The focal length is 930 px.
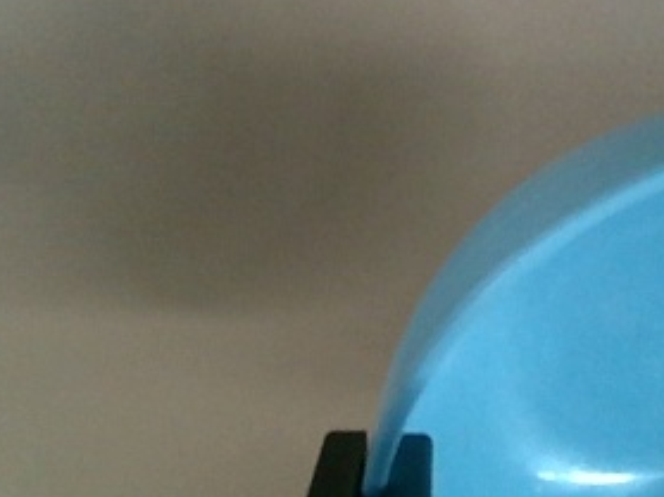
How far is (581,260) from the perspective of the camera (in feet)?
0.583

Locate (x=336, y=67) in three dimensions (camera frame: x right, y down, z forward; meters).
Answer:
(0.002, -0.060, 0.302)

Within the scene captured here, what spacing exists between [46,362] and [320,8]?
0.555 feet

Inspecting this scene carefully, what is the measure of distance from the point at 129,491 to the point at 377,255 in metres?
0.148

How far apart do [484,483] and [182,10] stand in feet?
0.576

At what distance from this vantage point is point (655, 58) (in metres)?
0.305

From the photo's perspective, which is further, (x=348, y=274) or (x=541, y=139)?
(x=348, y=274)

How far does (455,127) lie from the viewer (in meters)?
0.315

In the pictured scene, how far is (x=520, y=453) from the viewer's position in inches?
7.65

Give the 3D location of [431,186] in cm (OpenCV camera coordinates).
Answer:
(3.6, -2.2, 32.7)

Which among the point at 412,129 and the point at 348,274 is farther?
the point at 348,274

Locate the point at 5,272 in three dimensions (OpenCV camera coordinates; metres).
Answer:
(-0.112, 0.007, 0.336)

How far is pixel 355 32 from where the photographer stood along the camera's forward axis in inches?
11.62

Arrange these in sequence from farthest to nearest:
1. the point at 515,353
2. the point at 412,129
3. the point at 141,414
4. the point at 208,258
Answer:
the point at 141,414 → the point at 208,258 → the point at 412,129 → the point at 515,353

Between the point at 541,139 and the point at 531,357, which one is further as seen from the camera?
the point at 541,139

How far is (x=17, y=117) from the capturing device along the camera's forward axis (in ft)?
1.002

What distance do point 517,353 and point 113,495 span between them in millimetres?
257

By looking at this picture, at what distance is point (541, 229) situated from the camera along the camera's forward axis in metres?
0.123

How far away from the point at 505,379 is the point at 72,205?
18.8 centimetres

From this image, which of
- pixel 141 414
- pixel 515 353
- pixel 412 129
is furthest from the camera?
pixel 141 414

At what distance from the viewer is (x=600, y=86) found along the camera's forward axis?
31.0 cm

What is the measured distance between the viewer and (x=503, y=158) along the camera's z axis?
323 millimetres

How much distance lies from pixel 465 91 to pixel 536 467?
5.89 inches
